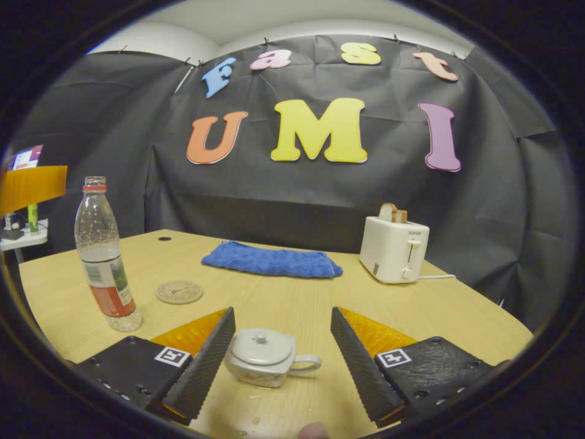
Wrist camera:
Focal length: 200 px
The vector from the spot at (351, 135) to the small pale teapot at (265, 359) has a length of 780 millimetres.
The folded blue cloth at (272, 261) sits 493 millimetres from the camera.
In terms of distance to the camera, between the spot at (407, 307) and the small pale teapot at (265, 359) the larger belongs to the spot at (407, 307).
The estimated distance from the white toaster at (394, 249) to the folded blue cloth at (272, 261) is 303 millimetres.
The white toaster at (394, 249) has a depth from the camera of 427 millimetres.
From where the picture was taken, the spot at (258, 223) is about 835 millimetres away.
Of the spot at (351, 135) and the spot at (425, 273), the camera is farther from the spot at (351, 135).
The camera is separated from the spot at (236, 202) by 850 millimetres.
